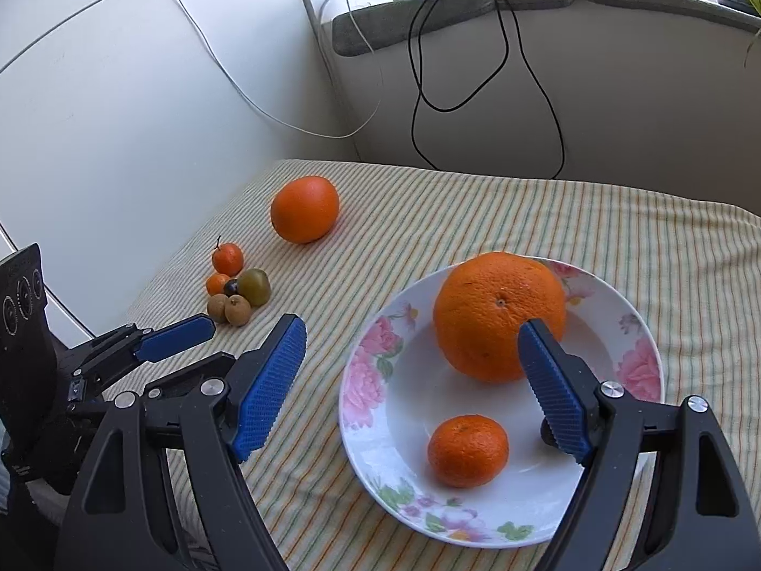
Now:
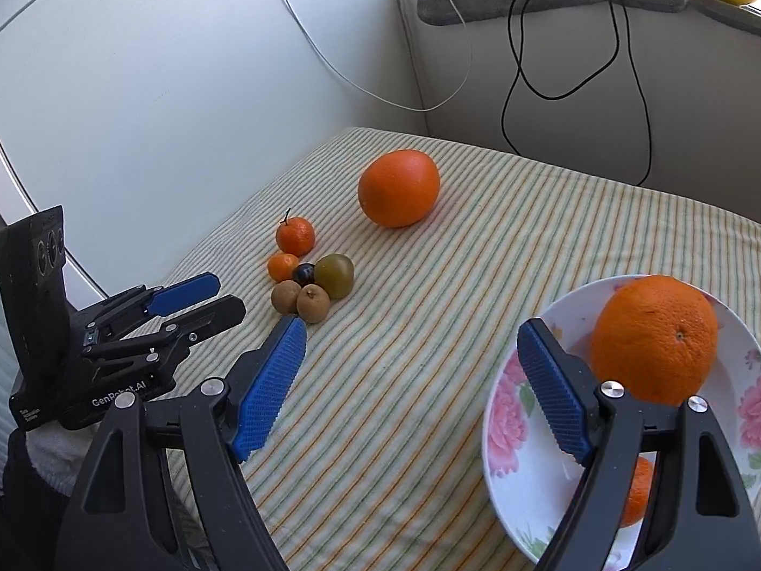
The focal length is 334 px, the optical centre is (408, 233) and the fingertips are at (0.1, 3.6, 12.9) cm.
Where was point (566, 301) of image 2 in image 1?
[418, 286]
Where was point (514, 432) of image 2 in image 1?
[370, 394]
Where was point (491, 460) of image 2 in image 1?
[346, 416]
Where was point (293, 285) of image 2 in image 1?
[222, 297]
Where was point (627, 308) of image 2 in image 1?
[451, 282]
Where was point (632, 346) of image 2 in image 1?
[451, 314]
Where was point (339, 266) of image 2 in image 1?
[256, 278]
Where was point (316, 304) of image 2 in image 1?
[237, 310]
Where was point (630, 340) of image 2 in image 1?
[450, 309]
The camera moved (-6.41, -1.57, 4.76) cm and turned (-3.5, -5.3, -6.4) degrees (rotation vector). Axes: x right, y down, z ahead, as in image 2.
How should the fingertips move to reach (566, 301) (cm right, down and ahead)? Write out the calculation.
Same point in image 1: (418, 286)
Lens distortion: too large to triangulate
Depth ≈ 16.9 cm
Right of the camera ≈ 8.9 cm
Down from the camera ≈ 3.8 cm
Offset = (right, down, depth) - fingertips = (8.9, 3.8, 16.9) - (0.1, 3.6, 12.9) = (8.8, 0.2, 4.0) cm
Is that point where the fingertips would close? no
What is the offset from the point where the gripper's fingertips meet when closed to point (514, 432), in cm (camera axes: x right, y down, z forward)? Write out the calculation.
Same point in image 1: (370, 394)
Lens distortion: too large to triangulate
Depth ≈ 13.1 cm
Right of the camera ≈ 5.0 cm
Down from the camera ≈ 9.4 cm
Offset = (right, down, depth) - fingertips = (5.0, 9.4, 13.1) - (0.1, 3.6, 12.9) = (4.9, 5.8, 0.2) cm
Is that point where the fingertips would close? no
